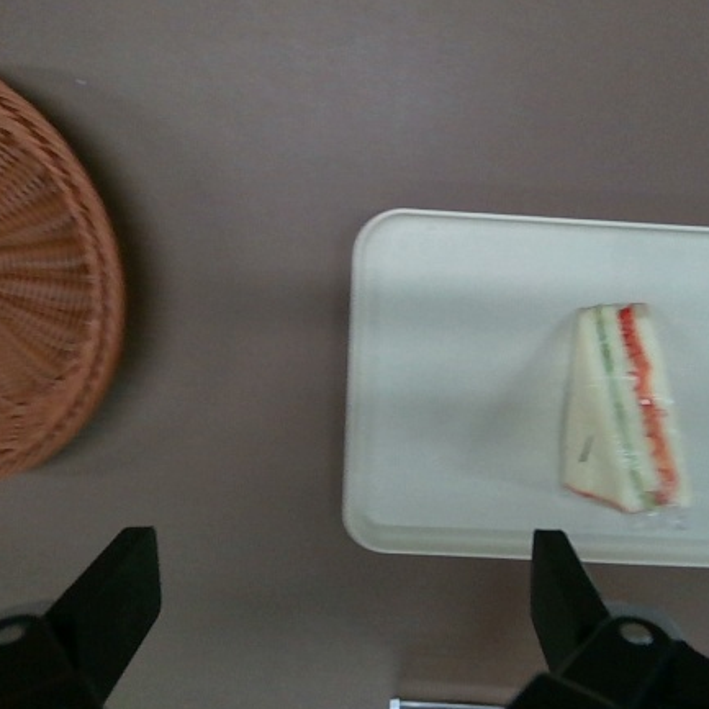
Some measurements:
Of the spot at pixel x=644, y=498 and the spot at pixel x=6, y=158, the spot at pixel x=644, y=498 is higher.
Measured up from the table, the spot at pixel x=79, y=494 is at 0 mm.
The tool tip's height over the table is 304 mm.
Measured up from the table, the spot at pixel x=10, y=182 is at 16 mm.
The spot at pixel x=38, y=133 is 59 mm above the table.
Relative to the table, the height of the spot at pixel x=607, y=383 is 49 mm.
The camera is 450 mm above the table.
